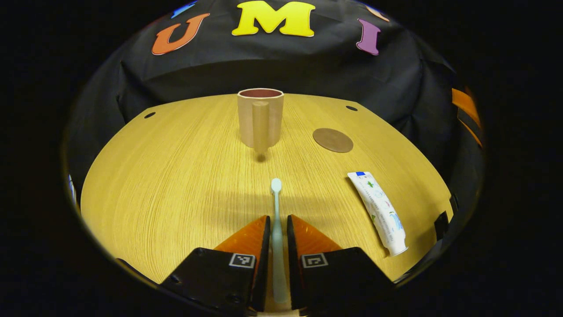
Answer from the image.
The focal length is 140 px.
The difference in camera distance, the round brown coaster at (333, 140) minus the pale green toothbrush at (276, 207), is 12.4 centimetres.
The difference in camera distance, the spot at pixel (394, 170) minus the beige cup at (260, 117), is 6.0 centimetres.
The difference in camera distance, the wooden desktop at (176, 176) minus the white toothpaste tube at (378, 212), is 3.8 centimetres.
The photo places the spot at pixel (325, 192) at a depth of 18.3 centimetres.
The distance from the camera to the spot at pixel (346, 148) is 26.2 centimetres.
The spot at pixel (302, 159) has a depth from the camera of 22.9 centimetres.
